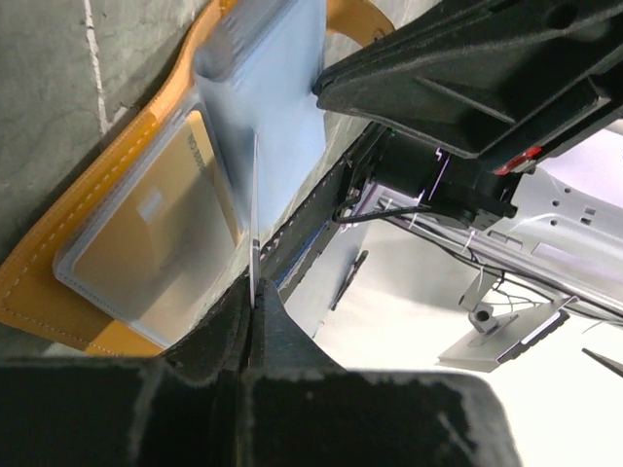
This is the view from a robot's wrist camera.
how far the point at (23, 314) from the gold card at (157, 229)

40 millimeters

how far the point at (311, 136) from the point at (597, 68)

106 millimeters

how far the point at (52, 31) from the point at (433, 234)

802 millimeters

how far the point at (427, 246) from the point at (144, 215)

1067 millimeters

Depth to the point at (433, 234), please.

827 millimeters

